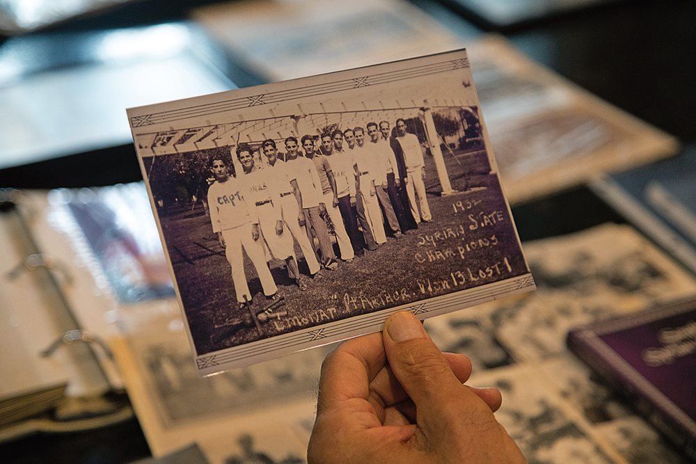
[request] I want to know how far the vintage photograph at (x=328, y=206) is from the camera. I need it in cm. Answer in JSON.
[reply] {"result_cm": 56.8}
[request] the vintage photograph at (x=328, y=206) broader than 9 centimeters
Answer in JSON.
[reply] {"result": true}
